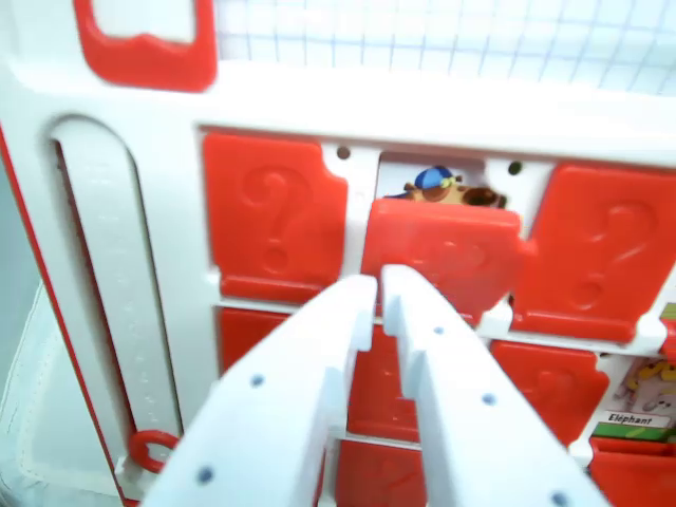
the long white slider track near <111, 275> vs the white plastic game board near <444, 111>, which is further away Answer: the long white slider track
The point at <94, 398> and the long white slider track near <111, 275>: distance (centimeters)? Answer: 4.2 cm
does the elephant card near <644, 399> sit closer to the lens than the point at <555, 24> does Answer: no
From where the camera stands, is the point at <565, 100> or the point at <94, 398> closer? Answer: the point at <565, 100>
